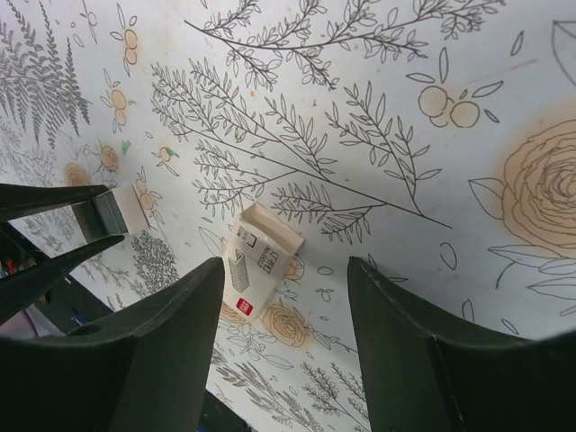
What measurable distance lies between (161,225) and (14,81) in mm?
165

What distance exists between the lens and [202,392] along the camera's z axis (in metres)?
0.115

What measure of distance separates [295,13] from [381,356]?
4.62 inches

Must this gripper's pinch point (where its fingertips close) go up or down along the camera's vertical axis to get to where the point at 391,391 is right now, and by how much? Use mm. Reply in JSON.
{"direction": "down", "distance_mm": 23}

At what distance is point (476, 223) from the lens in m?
0.118

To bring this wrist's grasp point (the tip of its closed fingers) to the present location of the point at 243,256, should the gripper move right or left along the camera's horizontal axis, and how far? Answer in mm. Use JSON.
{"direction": "left", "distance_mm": 20}

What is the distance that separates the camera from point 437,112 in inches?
4.42

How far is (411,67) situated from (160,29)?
11.8 centimetres

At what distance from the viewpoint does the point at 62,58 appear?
214 mm

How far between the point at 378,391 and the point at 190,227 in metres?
0.142

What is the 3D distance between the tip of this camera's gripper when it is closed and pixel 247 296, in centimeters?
3.6

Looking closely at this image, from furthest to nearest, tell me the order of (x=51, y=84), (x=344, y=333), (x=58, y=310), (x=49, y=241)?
(x=58, y=310) → (x=49, y=241) → (x=51, y=84) → (x=344, y=333)

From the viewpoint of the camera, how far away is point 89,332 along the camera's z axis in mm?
71

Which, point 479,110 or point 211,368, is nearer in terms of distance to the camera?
point 479,110

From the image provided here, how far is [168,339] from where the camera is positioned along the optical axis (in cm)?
8.2

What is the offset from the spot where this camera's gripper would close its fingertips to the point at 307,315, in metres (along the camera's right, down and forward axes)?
(0.011, 0.029, 0.030)

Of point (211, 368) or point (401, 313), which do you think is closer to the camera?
point (401, 313)

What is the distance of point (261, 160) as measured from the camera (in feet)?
0.521

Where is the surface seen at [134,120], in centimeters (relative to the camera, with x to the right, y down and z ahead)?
(-8.6, -5.6, 19.8)

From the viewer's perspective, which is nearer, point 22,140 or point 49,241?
point 22,140

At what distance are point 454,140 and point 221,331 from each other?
0.180m

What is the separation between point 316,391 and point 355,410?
0.92 inches

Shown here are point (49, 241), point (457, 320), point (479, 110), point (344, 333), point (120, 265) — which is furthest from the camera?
point (49, 241)

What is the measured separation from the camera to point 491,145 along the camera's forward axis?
10.7 centimetres

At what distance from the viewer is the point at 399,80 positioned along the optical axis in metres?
0.115

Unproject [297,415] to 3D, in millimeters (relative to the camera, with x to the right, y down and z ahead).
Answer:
(6, 121, 218)

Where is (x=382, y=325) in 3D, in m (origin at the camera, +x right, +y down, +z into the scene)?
(0.025, 0.028, 0.095)
